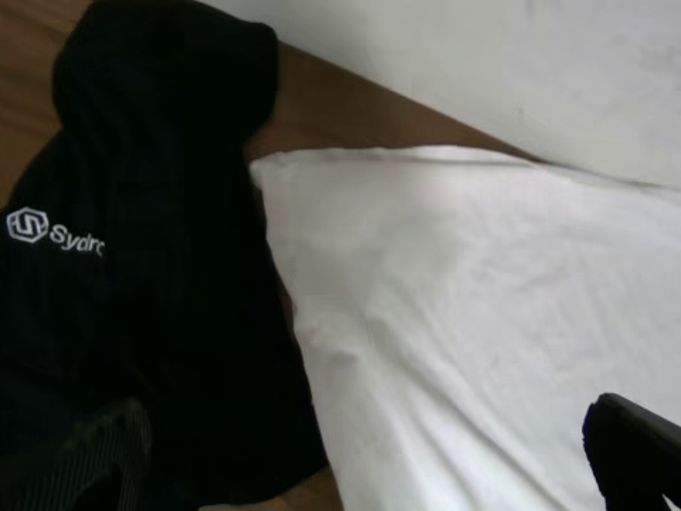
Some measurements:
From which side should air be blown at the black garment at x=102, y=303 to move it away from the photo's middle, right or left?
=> right
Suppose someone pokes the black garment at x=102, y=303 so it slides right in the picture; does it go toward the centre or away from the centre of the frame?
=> toward the centre
